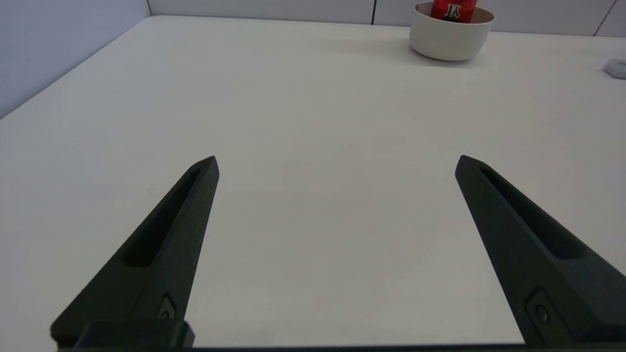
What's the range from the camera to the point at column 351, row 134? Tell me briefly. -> The depth is 0.321 m.
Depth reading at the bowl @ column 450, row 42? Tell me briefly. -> Close to 0.426 m.
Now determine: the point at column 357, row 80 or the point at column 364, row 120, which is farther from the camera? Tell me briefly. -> My answer is the point at column 357, row 80.
